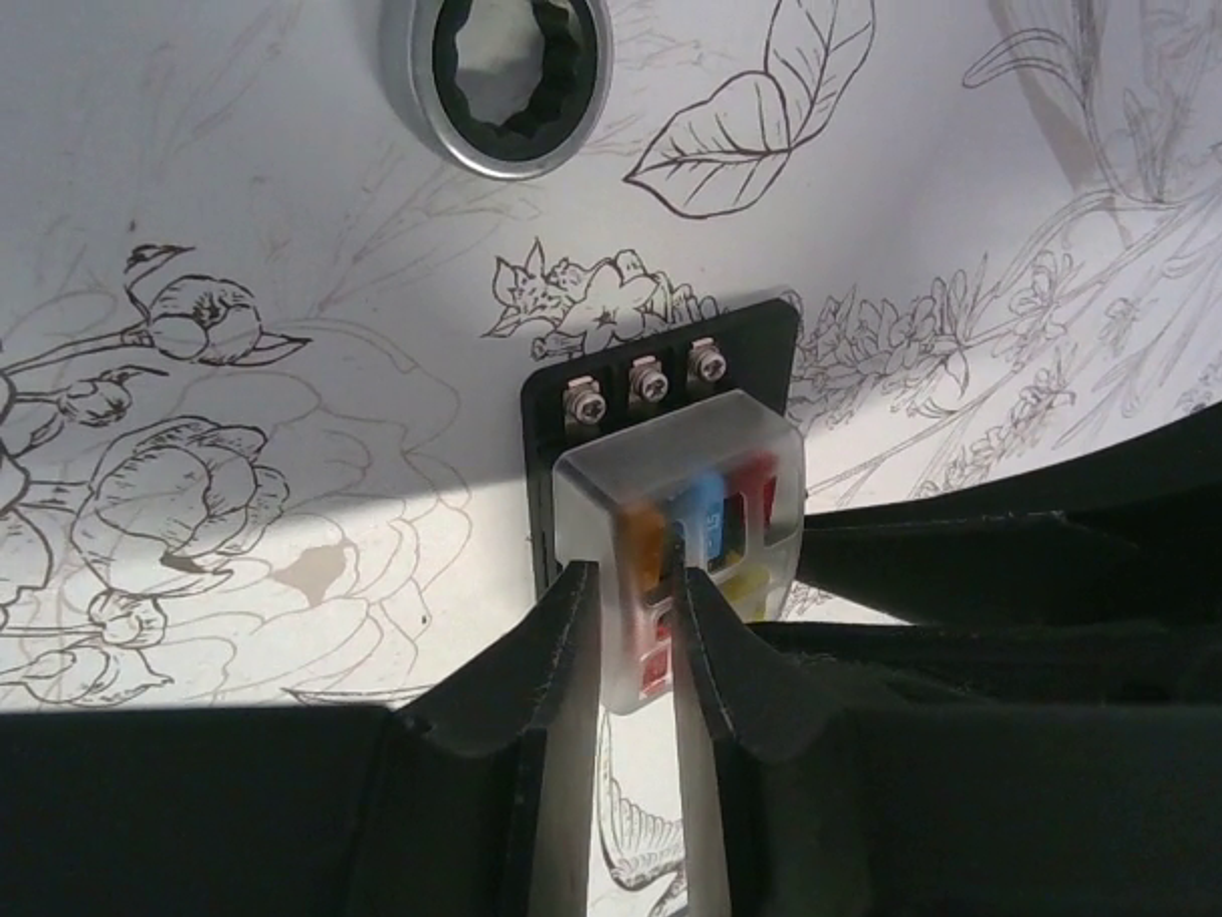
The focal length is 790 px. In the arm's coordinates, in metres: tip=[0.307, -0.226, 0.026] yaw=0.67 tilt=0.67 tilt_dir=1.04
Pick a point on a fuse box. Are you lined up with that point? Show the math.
Fuse box: at (708, 473)
Spot straight below the gripper: (565, 534)
Error right in the picture ≈ 0.023 m
Error up in the picture ≈ 0.013 m
Picture right, in the arm's axes = (cos(yaw), sin(yaw)) = (cos(0.67), sin(0.67)) = (0.784, 0.621)
Picture up, in the arm's axes = (-sin(yaw), cos(yaw)) = (-0.621, 0.784)
Move = error right × picture right + error up × picture up = 0.023 × (0.784, 0.621) + 0.013 × (-0.621, 0.784) = (0.010, 0.024) m
New position = tip + move = (0.307, -0.226) + (0.010, 0.024) = (0.317, -0.202) m
Length of the move = √(0.010² + 0.024²) = 0.026 m
Lined up (within 0.02 m)? 0.026 ≥ 0.02, so no
